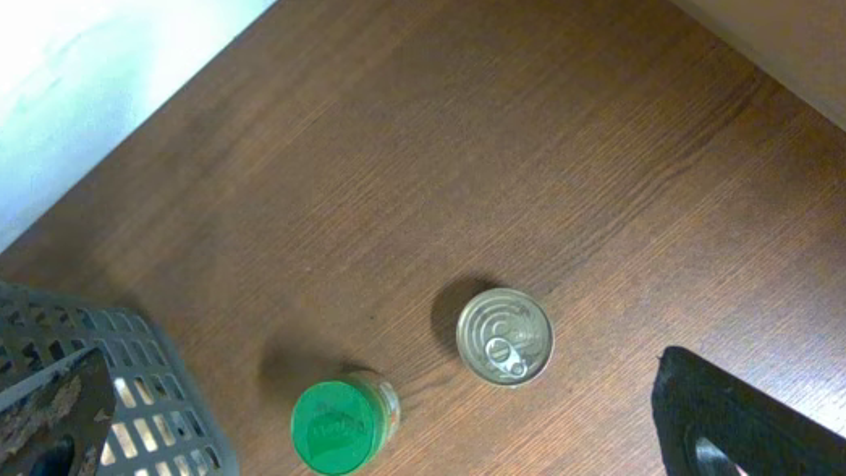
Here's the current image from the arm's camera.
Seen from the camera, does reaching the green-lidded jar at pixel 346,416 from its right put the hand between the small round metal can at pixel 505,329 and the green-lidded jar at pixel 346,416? yes
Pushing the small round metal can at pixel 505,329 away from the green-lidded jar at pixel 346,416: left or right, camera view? right
